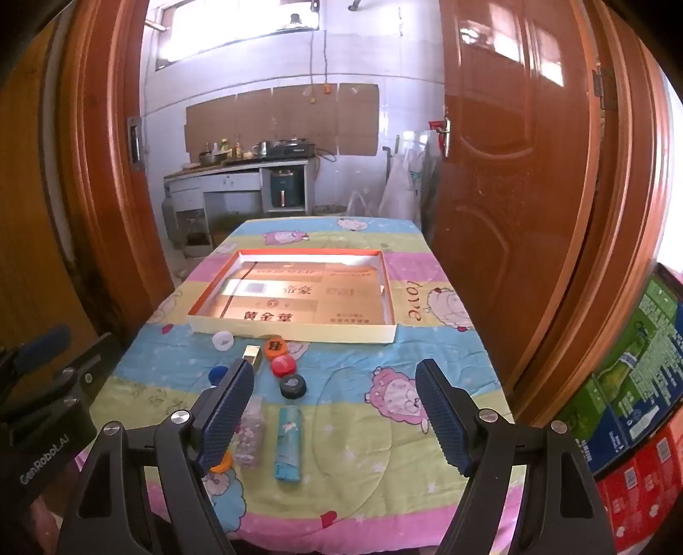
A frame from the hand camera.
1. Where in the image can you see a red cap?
(283, 366)
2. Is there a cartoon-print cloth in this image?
Yes
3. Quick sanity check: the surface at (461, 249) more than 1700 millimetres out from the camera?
No
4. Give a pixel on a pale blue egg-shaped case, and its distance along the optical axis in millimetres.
The camera can't see the pale blue egg-shaped case from here.
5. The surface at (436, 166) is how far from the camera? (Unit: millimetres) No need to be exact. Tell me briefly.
1569 millimetres or so.
